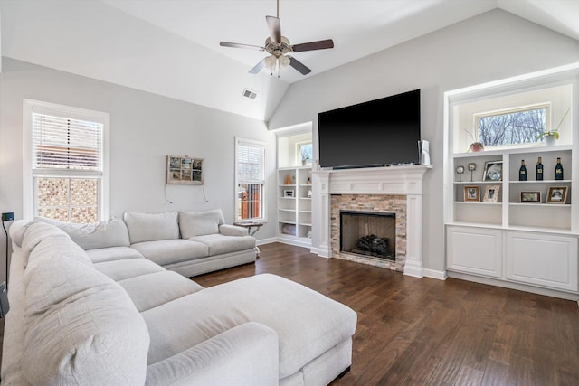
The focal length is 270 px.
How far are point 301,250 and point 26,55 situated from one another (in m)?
5.07

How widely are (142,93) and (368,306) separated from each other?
455 cm

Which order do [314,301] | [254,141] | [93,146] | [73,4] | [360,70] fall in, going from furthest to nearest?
1. [254,141]
2. [360,70]
3. [93,146]
4. [73,4]
5. [314,301]

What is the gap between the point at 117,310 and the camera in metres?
0.83

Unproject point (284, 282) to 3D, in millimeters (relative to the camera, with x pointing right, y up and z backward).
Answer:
(-40, -715, -2117)

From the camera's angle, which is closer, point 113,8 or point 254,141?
point 113,8

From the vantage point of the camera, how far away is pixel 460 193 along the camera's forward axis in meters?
4.04

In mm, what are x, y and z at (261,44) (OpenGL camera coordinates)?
(-450, 2342, -4188)

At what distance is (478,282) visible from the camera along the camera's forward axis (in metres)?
3.62

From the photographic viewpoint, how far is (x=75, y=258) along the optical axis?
1266mm

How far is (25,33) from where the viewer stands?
10.2 ft

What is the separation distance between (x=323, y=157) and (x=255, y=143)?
1803 mm

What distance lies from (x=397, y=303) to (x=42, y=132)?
494 centimetres

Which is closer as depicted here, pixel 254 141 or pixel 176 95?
pixel 176 95

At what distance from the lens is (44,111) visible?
3.48m

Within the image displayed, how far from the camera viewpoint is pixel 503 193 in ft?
11.6

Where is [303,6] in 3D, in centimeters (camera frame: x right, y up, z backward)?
(18, 234, -333)

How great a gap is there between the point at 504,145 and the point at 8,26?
630 centimetres

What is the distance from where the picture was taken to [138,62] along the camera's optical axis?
3.93 metres

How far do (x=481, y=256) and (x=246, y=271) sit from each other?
3.30 m

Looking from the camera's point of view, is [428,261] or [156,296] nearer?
[156,296]

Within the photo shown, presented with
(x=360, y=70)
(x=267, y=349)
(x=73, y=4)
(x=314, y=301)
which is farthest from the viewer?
(x=360, y=70)

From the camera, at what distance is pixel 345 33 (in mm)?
3953
